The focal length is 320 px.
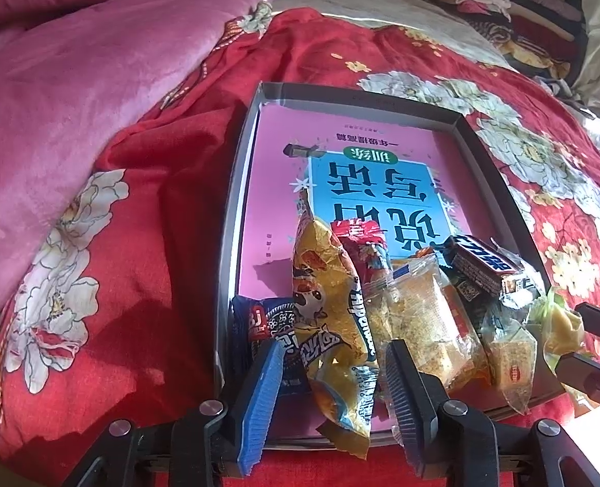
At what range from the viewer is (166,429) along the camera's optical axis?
0.07 meters

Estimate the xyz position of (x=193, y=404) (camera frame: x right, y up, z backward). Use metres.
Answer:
(-0.060, -0.085, -0.149)

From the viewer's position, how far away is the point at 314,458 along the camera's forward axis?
13.6cm

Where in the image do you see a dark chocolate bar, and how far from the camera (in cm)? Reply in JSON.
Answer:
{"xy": [481, 262], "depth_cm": 16.0}

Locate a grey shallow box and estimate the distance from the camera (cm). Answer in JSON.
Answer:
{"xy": [234, 201], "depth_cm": 20.6}

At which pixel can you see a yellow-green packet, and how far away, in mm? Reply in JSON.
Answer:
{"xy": [559, 324], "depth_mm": 135}

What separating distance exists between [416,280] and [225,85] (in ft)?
0.95

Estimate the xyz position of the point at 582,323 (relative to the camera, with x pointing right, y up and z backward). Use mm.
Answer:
(166, -45, -129)

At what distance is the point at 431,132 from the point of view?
31.1cm

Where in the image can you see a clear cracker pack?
(426, 319)

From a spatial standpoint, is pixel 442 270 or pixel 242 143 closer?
pixel 442 270

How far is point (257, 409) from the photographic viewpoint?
0.262 ft

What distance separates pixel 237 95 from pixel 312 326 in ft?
0.85

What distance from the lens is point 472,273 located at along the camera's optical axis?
6.60 inches

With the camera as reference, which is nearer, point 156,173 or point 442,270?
point 442,270

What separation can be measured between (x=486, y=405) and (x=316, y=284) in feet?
0.42

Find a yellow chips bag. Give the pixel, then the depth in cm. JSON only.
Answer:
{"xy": [333, 324], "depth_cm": 12.1}

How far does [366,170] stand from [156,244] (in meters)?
0.18

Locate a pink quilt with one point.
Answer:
(60, 93)

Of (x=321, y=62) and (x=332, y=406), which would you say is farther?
(x=321, y=62)

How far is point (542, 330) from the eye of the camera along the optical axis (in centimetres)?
14.1

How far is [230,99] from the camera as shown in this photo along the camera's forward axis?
28.9 cm

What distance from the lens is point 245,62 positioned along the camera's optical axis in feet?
1.17
